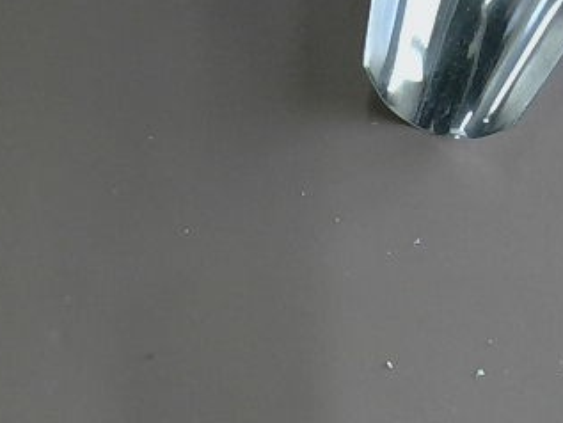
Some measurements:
Q: camera to point (215,342) distance pls
[a] 785 mm [b] 366 mm [c] 1687 mm [d] 3625 mm
A: [b]
Q: Camera-to-point (267,363) range?
[a] 253 mm [b] 516 mm [c] 736 mm [d] 362 mm
A: [d]
Q: Based on this photo, what's the distance between point (11,219) and point (215,342)?
[a] 304 mm [b] 180 mm [c] 514 mm [d] 107 mm
A: [d]
Q: I want to know how far point (556,175) is from point (343,356).
[a] 121 mm [b] 238 mm
A: [a]
Q: Depth to point (11,219), please.
[a] 383 mm [b] 228 mm [c] 642 mm [d] 1077 mm
A: [a]
Q: Is point (151,372) less than 300 mm out from the lens?
[a] No [b] Yes
A: [a]
Q: Could you estimate how far point (343,356) is from the camera?
[a] 356 mm [b] 209 mm [c] 607 mm [d] 1033 mm
A: [a]
Q: Estimate the camera's range to point (556,175).
[a] 343 mm [b] 241 mm [c] 696 mm [d] 489 mm
A: [a]
